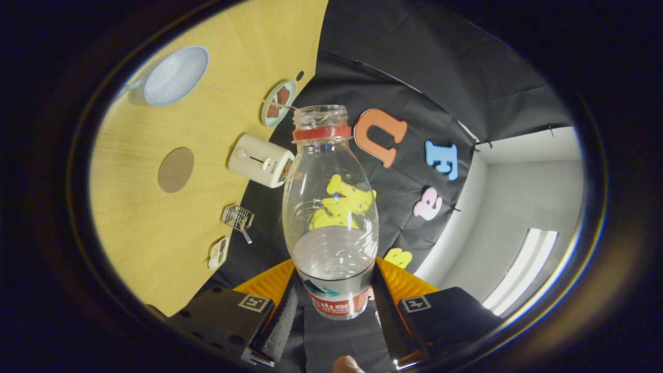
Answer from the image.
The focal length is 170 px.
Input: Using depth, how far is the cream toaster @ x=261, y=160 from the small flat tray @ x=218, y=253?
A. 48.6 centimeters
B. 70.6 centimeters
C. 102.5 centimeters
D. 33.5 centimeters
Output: A
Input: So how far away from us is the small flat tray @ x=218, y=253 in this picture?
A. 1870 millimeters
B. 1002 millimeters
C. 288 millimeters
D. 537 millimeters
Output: D
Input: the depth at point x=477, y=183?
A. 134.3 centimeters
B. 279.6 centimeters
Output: A
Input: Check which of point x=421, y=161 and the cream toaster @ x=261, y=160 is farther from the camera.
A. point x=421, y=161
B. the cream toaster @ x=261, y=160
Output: A
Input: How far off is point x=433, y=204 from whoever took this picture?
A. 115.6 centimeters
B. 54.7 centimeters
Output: A
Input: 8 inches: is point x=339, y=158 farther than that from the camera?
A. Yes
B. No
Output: B
